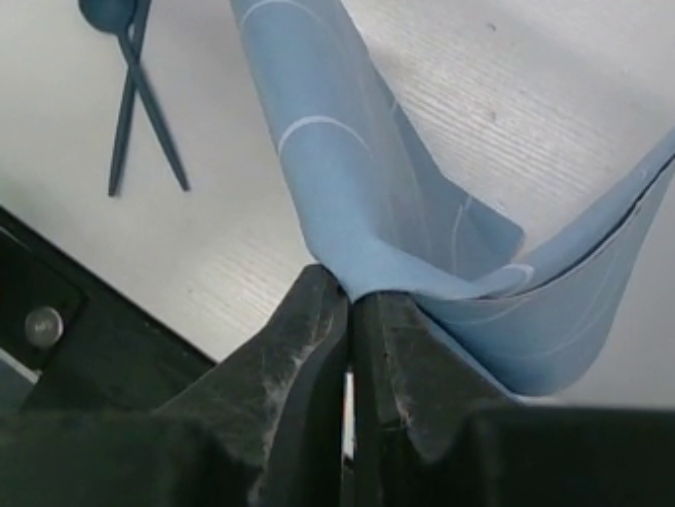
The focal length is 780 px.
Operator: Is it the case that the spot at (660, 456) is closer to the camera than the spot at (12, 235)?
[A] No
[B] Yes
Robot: [B] Yes
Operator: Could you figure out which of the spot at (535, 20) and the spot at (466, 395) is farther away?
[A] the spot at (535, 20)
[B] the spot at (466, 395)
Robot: [A] the spot at (535, 20)
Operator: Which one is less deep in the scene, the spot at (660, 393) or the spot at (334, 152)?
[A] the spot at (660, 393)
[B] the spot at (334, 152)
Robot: [B] the spot at (334, 152)
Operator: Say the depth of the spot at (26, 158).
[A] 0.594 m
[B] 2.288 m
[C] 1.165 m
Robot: [A] 0.594 m
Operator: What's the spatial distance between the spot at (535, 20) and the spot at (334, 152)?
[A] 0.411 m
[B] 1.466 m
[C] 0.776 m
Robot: [A] 0.411 m
